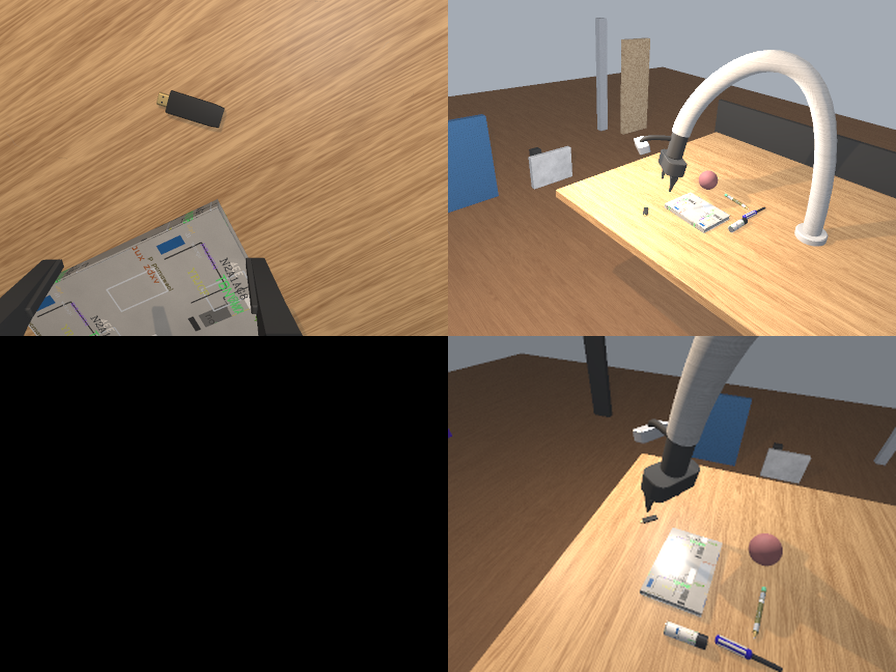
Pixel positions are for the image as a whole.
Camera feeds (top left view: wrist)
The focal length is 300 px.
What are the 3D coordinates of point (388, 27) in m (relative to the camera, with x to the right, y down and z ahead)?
(0.105, -0.089, 0.188)

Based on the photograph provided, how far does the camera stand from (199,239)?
0.681ft

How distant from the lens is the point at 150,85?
196mm

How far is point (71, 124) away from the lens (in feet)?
0.661

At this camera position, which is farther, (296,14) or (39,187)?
(39,187)

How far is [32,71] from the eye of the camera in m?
0.193

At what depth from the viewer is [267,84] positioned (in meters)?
0.196

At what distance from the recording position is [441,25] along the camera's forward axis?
0.618ft

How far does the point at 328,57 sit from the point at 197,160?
110 millimetres

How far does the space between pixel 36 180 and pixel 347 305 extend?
0.257 meters

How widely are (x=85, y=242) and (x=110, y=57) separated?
13.5cm

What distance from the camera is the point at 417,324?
24.5 centimetres

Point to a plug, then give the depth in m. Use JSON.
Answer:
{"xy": [192, 109], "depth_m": 0.195}

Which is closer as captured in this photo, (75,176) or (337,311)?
(75,176)

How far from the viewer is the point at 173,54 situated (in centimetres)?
19.1

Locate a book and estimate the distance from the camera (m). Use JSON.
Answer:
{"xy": [156, 285], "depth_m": 0.216}

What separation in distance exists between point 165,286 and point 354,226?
147mm

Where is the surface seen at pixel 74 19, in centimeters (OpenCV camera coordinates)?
(-9.3, -9.3, 18.5)

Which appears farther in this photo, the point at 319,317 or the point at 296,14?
the point at 319,317
